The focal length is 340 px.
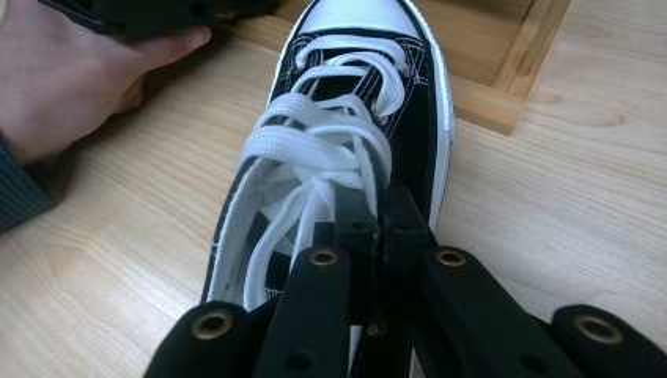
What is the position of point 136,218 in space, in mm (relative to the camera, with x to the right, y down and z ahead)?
(-121, 18, 209)

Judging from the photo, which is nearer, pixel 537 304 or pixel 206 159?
pixel 537 304

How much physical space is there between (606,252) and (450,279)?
14.6 centimetres

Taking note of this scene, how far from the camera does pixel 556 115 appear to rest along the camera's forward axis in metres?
0.194

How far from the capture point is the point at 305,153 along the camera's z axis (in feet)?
0.348

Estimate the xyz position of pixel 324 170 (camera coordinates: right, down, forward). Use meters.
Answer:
(-0.002, -0.006, 0.111)

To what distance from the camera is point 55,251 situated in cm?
20.9

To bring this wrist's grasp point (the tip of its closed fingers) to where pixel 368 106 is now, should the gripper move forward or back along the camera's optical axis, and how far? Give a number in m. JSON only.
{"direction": "forward", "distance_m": 0.022}

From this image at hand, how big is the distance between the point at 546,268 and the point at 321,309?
0.491 ft

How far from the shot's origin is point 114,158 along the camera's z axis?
0.229 meters

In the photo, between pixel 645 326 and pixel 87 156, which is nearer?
pixel 645 326

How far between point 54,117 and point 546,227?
26.7cm

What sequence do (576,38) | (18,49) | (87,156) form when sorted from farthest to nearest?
1. (87,156)
2. (576,38)
3. (18,49)

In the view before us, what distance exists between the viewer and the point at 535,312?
0.518 feet

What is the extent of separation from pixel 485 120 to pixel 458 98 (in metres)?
0.020

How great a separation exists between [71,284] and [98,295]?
0.020 metres

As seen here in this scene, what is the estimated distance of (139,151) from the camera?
0.749 feet

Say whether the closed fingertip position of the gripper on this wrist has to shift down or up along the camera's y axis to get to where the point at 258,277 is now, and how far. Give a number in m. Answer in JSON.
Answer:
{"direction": "down", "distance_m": 0.022}

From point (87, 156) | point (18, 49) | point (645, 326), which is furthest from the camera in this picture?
point (87, 156)

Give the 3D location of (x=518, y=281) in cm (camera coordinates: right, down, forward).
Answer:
(9.0, 4.4, 16.4)

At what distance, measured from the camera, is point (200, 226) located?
0.201 meters

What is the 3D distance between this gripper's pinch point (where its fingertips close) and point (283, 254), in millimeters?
32

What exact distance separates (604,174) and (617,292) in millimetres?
60

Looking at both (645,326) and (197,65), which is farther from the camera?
(197,65)

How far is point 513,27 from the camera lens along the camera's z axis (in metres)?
0.216

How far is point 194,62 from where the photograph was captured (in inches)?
9.91

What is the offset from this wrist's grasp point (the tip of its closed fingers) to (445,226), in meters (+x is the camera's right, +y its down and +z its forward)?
(0.051, 0.011, 0.067)
